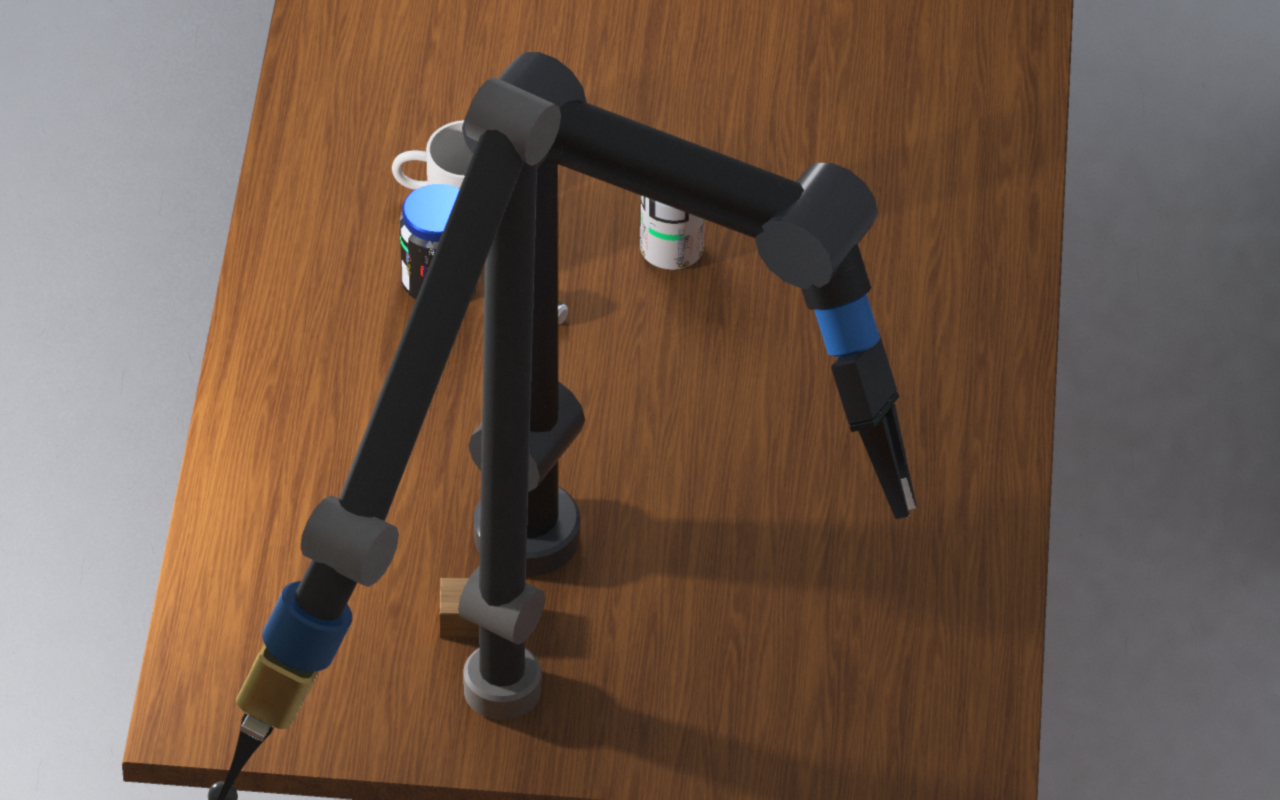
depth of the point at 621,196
5.36 metres
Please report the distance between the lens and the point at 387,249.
5.30 metres
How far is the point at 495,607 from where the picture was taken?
4.77 metres
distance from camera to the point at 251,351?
5.20 metres
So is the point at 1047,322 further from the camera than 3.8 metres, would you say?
yes
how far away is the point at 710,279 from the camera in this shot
5.28 metres
